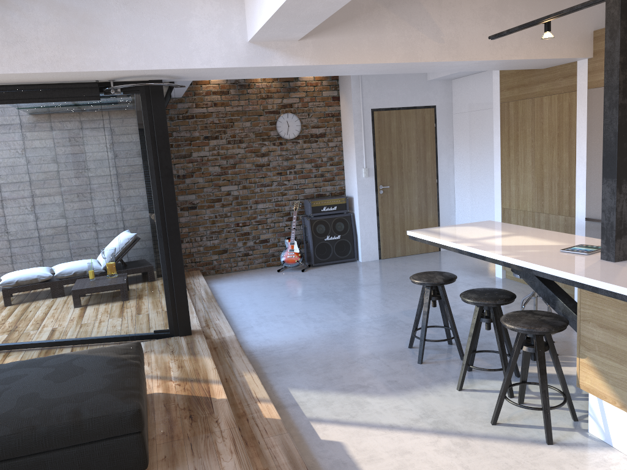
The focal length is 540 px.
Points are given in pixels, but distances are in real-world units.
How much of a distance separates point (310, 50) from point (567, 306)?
97.8 inches

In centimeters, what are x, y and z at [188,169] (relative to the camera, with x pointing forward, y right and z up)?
(731, -168, 100)

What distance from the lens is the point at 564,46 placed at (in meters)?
4.61

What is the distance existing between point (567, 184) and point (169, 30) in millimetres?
3818

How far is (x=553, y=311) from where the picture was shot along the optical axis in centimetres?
504

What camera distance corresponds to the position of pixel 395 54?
4161 mm

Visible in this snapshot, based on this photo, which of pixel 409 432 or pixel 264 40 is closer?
pixel 409 432

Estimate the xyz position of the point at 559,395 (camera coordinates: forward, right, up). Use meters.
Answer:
(3.44, 1.56, -0.97)

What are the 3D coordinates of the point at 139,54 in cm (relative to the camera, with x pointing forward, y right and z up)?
(362, -116, 126)

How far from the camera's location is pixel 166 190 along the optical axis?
4.28 m

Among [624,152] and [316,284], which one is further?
[316,284]

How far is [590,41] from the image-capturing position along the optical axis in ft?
15.4

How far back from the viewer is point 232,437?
283 cm

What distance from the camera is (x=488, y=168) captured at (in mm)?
7215

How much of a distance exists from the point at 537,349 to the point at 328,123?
5.45m

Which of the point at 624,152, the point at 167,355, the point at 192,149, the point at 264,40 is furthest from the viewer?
the point at 192,149

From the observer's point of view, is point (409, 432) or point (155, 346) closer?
point (409, 432)

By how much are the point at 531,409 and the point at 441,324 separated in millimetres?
1953

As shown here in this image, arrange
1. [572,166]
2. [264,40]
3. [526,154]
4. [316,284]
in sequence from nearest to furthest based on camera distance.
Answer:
[264,40]
[572,166]
[526,154]
[316,284]

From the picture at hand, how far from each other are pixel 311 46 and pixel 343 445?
273 cm

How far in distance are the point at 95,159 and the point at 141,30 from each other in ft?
3.80

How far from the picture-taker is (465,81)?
7467mm

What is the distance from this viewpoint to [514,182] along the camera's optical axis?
5.91 m
